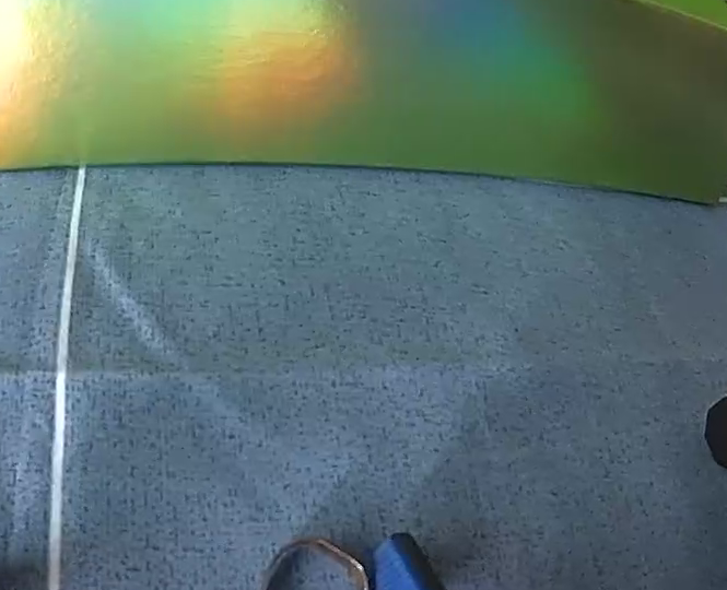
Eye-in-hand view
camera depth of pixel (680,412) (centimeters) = 17
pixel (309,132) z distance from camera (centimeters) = 19
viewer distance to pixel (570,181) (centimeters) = 23
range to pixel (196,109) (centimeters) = 18
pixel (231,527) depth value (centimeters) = 12
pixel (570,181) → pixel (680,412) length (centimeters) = 9
